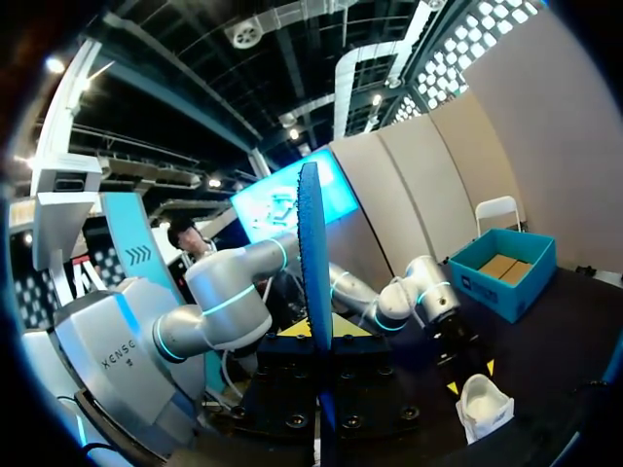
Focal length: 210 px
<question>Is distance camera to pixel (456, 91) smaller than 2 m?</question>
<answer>no</answer>
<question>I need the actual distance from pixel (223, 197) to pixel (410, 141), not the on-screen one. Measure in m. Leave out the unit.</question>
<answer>5.93</answer>
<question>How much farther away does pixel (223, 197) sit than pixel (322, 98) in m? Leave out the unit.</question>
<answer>1.75</answer>
